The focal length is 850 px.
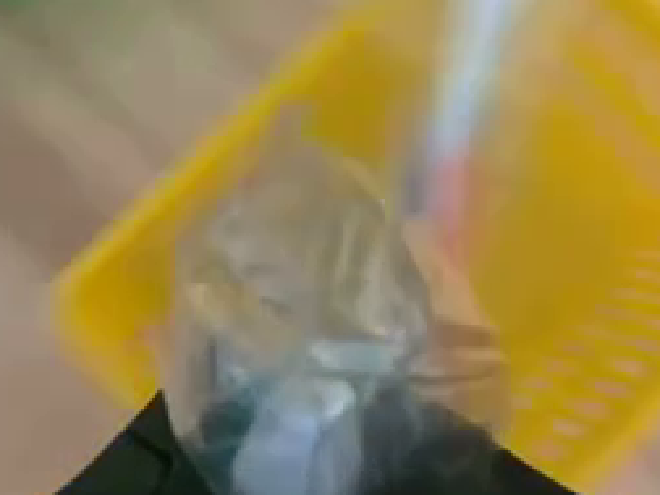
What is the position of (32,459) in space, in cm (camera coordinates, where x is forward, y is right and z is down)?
(23.8, -8.6, 6.1)

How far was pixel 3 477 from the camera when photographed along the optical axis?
236 mm

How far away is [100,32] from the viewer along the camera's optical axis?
9.66 inches

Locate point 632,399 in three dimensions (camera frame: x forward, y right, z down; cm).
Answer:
(20.6, 6.8, 3.4)

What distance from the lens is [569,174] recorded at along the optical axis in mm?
258

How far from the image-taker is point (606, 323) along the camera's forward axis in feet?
0.792

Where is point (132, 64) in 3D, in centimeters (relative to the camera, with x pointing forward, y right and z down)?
(24.6, -5.9, -5.5)

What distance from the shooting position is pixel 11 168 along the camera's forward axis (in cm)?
24.1

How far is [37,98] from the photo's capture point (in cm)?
24.3

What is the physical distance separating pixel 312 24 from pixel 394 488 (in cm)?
20.1

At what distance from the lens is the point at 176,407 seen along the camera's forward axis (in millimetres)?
79

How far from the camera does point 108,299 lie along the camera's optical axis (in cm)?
19.3

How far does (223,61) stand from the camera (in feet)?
0.818
